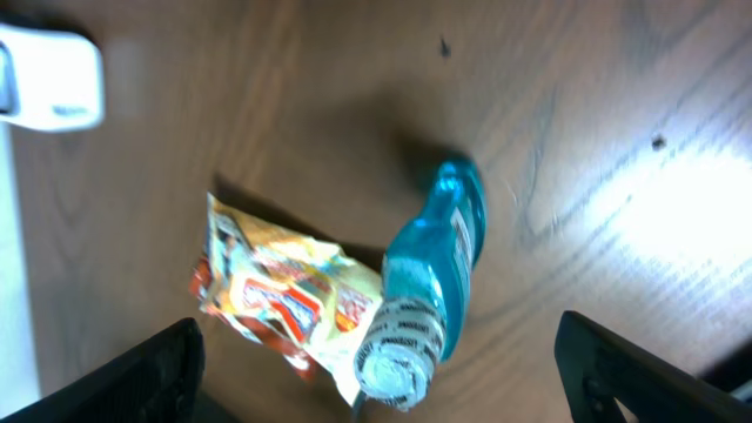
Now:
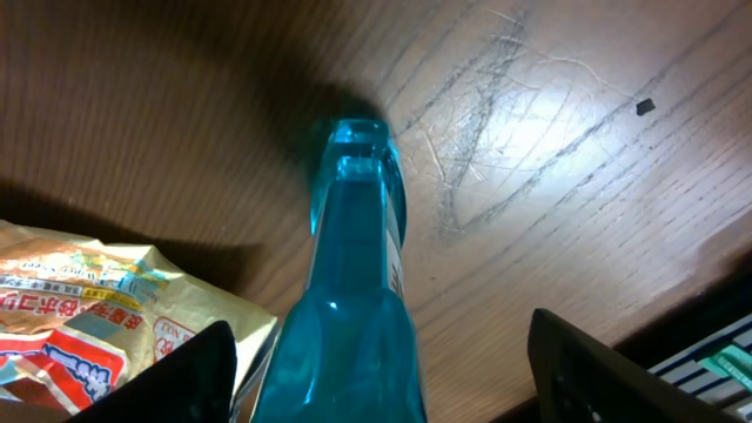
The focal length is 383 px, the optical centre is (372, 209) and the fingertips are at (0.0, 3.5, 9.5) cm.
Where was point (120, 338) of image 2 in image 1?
[319, 296]
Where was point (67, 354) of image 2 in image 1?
[294, 300]
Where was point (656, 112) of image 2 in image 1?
[669, 148]
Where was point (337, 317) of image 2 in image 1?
[425, 227]
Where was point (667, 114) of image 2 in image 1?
[680, 149]
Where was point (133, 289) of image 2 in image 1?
[328, 269]
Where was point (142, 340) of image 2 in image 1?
[331, 297]
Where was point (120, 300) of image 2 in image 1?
[320, 275]
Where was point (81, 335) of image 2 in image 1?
[302, 290]
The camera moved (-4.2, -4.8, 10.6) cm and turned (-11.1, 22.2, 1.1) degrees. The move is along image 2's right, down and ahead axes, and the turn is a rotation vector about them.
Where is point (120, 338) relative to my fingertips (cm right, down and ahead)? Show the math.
Match in image 1: (319, 296)
Lens distortion: small
With the camera's turn undone = (319, 296) rotated by (11.1, -22.2, -1.1) degrees = (155, 229)
Shift in y = 229 - 338 = -109 px
Pixels from centre = 229 - 209 = 20 px
Depth = (focal length * move down - pixels from centre * move ahead) / shift = (383 * (-4.8) - 20 * 10.6) / (-109) = (-1838.4 - 212) / (-109) = -2050.4 / (-109) = 18.8 cm
Right of the camera = (x - centre x) * depth / focal length = (120 - 372) * 18.8 / 383 = -12.4 cm
Down from the camera = (y - centre y) * depth / focal length = (338 - 209) * 18.8 / 383 = 6.3 cm
Offset = (right, down, depth) - fingertips = (-12.4, 6.3, 18.8) - (0.0, 3.5, 9.5) = (-12.4, 2.8, 9.3) cm
Would the fingertips close on that exact spot? no
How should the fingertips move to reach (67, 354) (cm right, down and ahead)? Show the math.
Match in image 1: (294, 300)
Lens distortion: small
With the camera's turn undone = (294, 300) rotated by (11.1, -22.2, -1.1) degrees = (123, 235)
Shift in y = 235 - 354 = -119 px
Pixels from centre = 235 - 209 = 26 px
Depth = (focal length * move down - pixels from centre * move ahead) / shift = (383 * (-4.8) - 26 * 10.6) / (-119) = (-1838.4 - 275.6) / (-119) = -2114 / (-119) = 17.8 cm
Right of the camera ~ -14.4 cm
Down from the camera ~ 6.8 cm
Offset = (right, down, depth) - fingertips = (-14.4, 6.8, 17.8) - (0.0, 3.5, 9.5) = (-14.4, 3.3, 8.3) cm
Would the fingertips close on that exact spot? no
